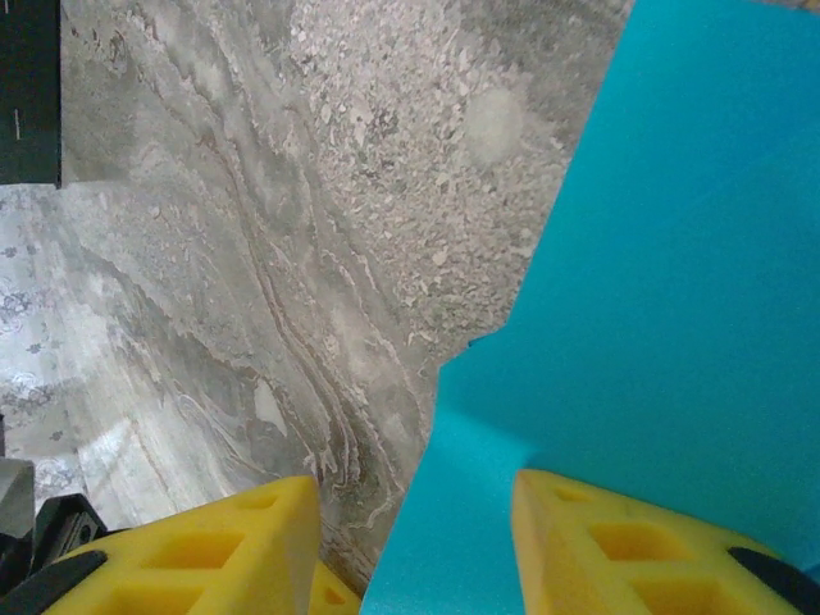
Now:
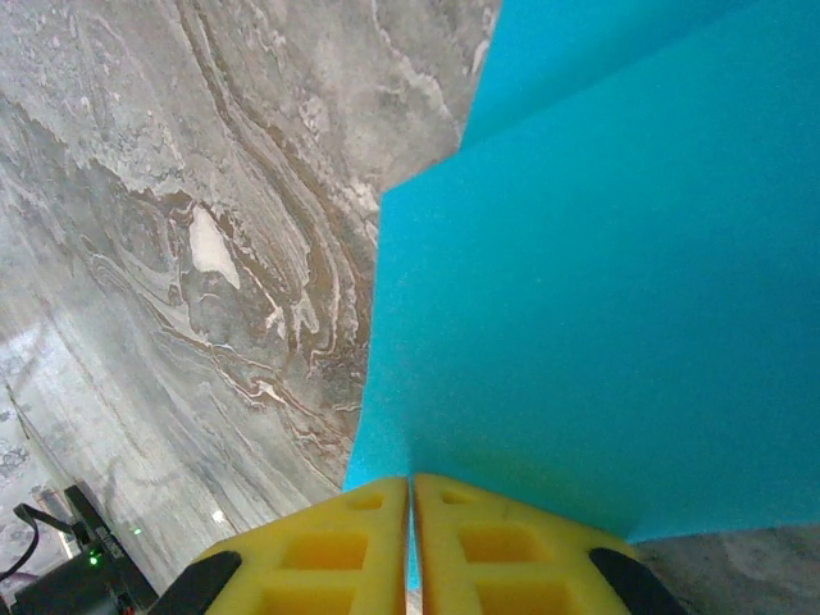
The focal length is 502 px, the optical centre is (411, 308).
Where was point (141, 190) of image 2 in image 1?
[222, 360]
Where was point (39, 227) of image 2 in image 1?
[139, 366]
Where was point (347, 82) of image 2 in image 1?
[349, 333]
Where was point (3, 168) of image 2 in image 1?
[117, 321]
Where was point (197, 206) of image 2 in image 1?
[260, 379]
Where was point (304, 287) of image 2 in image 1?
[327, 442]
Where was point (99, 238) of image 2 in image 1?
[187, 384]
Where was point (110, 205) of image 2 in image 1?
[199, 364]
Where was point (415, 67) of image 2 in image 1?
[381, 335]
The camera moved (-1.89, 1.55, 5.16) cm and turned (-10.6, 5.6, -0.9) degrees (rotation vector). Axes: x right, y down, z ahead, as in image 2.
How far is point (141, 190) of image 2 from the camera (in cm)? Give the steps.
Match in image 1: (222, 360)
Lens distortion: small
With the camera's turn undone = (222, 360) rotated by (10.6, -5.6, 0.9) degrees = (164, 264)
Disparity in y = 264 - 190 = 74 px
Pixels from centre = 264 - 308 = -44 px
Depth = (focal length × move down - pixels from centre × move ahead) / disparity = (502 × 1.55 - (-44) × 5.16) / 74 = (778.1 - (-227.04)) / 74 = 1005.14 / 74 = 13.6 cm
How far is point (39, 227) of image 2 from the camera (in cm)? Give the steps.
Match in image 1: (139, 366)
Lens distortion: small
With the camera's turn undone = (139, 366) rotated by (10.6, -5.6, 0.9) degrees = (73, 269)
Disparity in y = 269 - 227 = 42 px
Pixels from centre = 269 - 308 = -39 px
Depth = (focal length × move down - pixels from centre × move ahead) / disparity = (502 × 1.55 - (-39) × 5.16) / 42 = (778.1 - (-201.24)) / 42 = 979.34 / 42 = 23.3 cm
